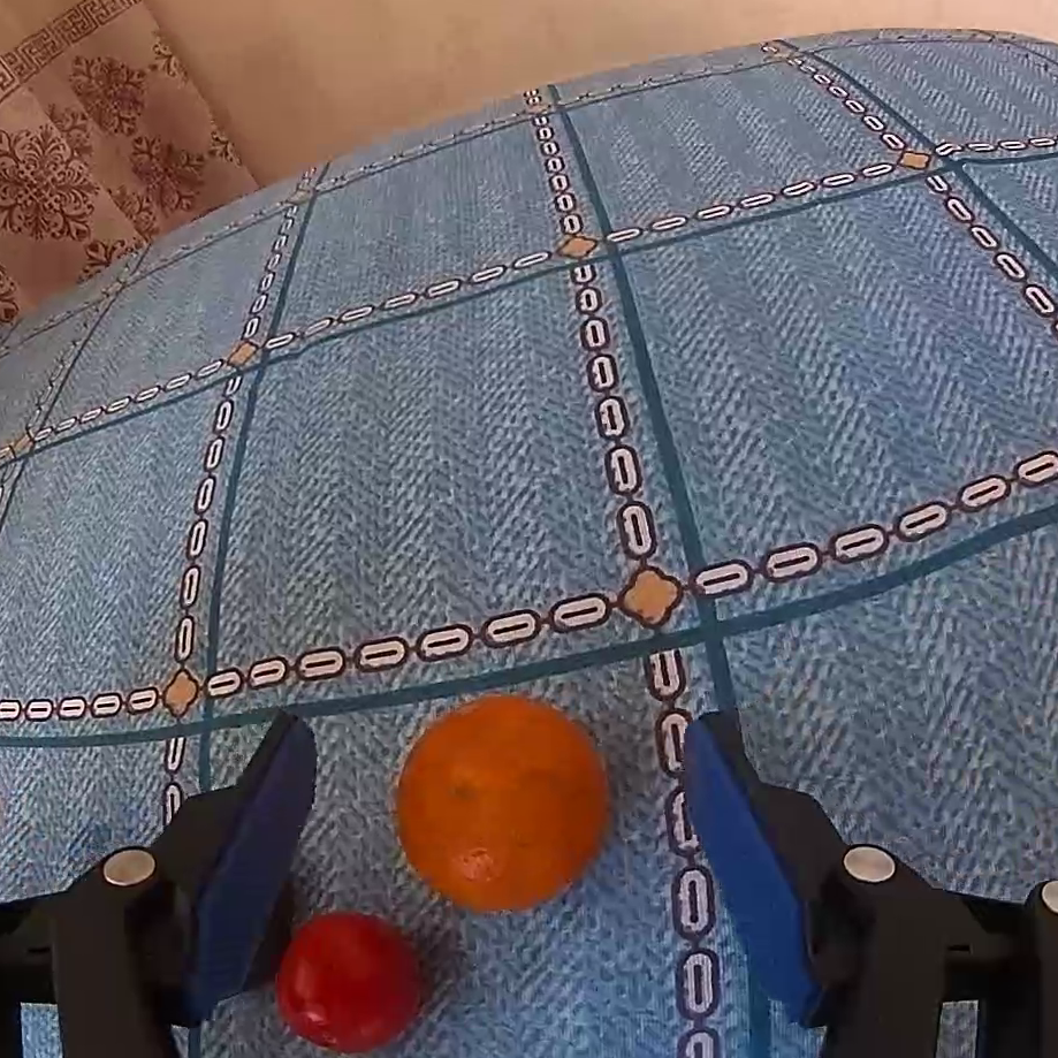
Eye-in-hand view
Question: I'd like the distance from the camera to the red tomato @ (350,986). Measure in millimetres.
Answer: 109 mm

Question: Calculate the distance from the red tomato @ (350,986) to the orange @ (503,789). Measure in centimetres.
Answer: 4.9 cm

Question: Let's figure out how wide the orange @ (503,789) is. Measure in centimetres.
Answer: 3.6 cm

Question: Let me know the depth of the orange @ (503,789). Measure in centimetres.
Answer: 11.0 cm

